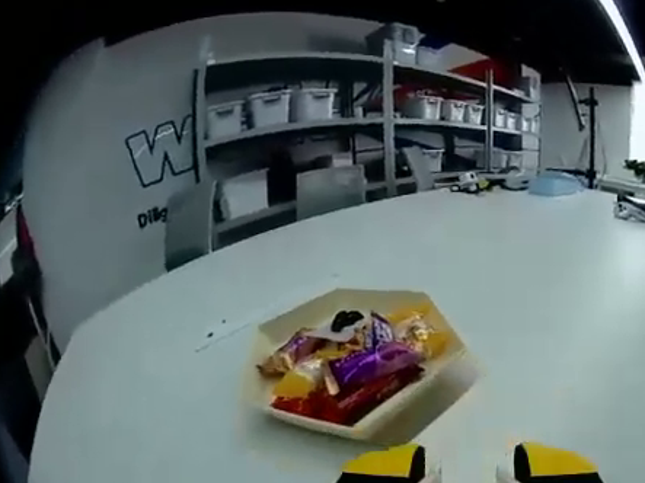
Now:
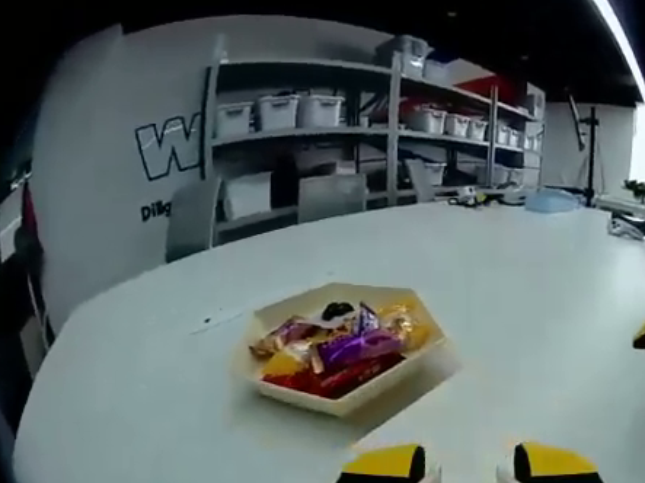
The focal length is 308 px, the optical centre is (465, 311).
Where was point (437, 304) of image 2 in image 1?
[449, 305]
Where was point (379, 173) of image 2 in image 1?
[376, 163]
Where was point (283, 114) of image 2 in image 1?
[275, 110]
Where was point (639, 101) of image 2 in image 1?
[636, 79]
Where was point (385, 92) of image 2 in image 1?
[378, 81]
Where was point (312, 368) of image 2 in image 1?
[326, 389]
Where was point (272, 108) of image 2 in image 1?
[264, 104]
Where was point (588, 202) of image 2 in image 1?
[591, 184]
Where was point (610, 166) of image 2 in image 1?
[610, 146]
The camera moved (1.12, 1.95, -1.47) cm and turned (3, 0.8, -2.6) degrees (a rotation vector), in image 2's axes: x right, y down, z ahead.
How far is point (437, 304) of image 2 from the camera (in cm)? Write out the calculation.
In image 1: (449, 305)
Lens distortion: small
With the camera's turn undone = (449, 305) rotated by (-3, -0.8, 2.6) degrees = (445, 320)
Disparity in y = 320 − 304 = 16 px
Pixels from centre = 320 − 311 = 9 px
Depth = (focal length × move down − pixels from centre × move ahead) / disparity = (308 × 1.95 − 9 × (-1.47)) / 16 = (600.6 − (-13.23)) / 16 = 613.83 / 16 = 38.4 cm
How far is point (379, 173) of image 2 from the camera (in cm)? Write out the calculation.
In image 1: (376, 163)
Lens distortion: too large to triangulate
Estimated depth ≈ 259.4 cm
